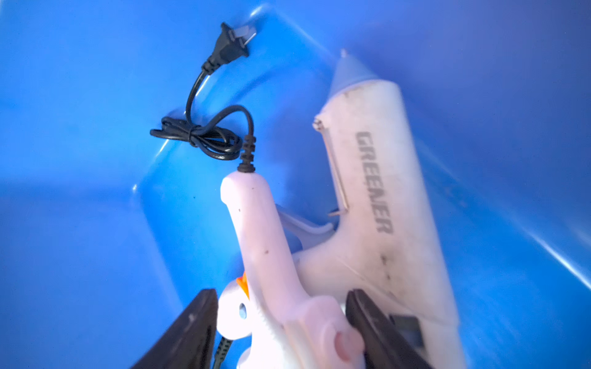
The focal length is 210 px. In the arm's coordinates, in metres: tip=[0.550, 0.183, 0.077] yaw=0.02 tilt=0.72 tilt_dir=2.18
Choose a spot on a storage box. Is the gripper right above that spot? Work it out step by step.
Storage box: at (80, 159)
Spot straight below the gripper: (323, 269)
Error right in the picture ≈ -0.218 m
Error up in the picture ≈ 0.081 m
Picture right, in the arm's axes = (cos(yaw), sin(yaw)) = (cos(0.02), sin(0.02)) = (1.000, 0.020)
Picture up, in the arm's axes = (-sin(yaw), cos(yaw)) = (-0.020, 1.000)
Move = error right × picture right + error up × picture up = -0.218 × (1.000, 0.020) + 0.081 × (-0.020, 1.000) = (-0.220, 0.077) m
Goal = tip + move = (0.550, 0.183) + (-0.220, 0.077) = (0.330, 0.260) m
Distance to move = √((-0.220)² + 0.077²) = 0.233 m
Lined up (within 0.02 m)? 0.233 ≥ 0.02, so no
